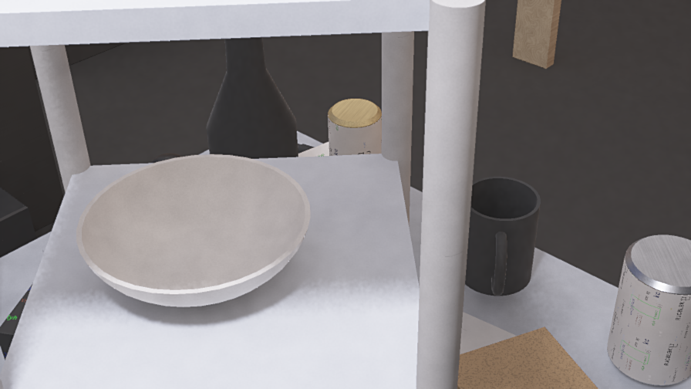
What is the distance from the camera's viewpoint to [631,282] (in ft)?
2.396

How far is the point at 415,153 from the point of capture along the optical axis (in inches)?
104.31

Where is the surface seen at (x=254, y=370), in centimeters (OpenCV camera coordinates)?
(-4.8, 9.3, 47.8)

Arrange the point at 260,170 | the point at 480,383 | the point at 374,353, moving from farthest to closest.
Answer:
the point at 480,383, the point at 260,170, the point at 374,353

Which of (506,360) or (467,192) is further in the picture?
(506,360)

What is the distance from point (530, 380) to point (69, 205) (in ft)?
1.227

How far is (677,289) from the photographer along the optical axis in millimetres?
706

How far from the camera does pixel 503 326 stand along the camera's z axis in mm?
831

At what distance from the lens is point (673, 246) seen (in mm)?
746

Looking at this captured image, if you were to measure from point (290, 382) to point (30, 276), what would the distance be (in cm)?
51.7

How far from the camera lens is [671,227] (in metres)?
2.336

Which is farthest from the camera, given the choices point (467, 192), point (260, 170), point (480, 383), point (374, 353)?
point (480, 383)

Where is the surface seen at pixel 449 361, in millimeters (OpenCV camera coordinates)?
(51, 81, 442)

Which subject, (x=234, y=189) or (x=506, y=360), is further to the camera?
(x=506, y=360)

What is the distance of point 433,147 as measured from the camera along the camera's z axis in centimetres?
37.3

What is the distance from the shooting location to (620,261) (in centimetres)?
222.9

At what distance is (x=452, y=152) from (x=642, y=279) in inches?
15.95

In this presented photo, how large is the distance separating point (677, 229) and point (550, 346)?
1725 mm

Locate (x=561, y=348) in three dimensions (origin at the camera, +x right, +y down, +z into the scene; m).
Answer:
(0.177, 0.126, 0.742)

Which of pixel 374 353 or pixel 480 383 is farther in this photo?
pixel 480 383

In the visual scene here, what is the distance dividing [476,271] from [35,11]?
1.930 ft

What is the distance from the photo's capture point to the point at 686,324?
2.374ft

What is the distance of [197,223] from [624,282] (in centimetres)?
36.5
